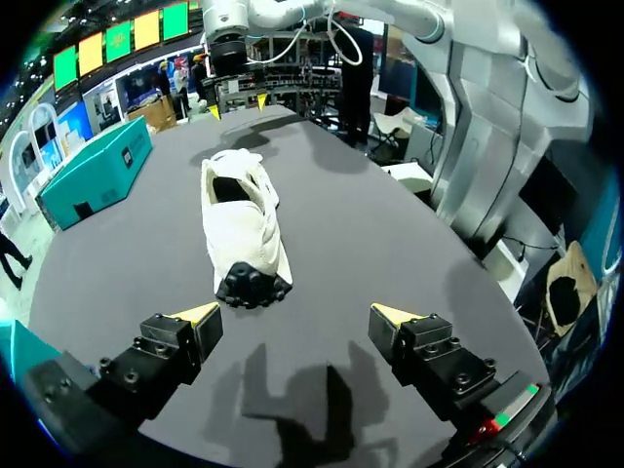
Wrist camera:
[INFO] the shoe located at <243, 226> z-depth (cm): 15.5
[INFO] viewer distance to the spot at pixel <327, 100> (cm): 268.0
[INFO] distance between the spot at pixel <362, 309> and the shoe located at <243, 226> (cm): 15.6
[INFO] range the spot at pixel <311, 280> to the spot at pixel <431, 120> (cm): 143.0
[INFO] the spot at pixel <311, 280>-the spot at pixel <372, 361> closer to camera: spot at pixel <372, 361>
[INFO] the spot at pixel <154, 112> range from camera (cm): 205.0
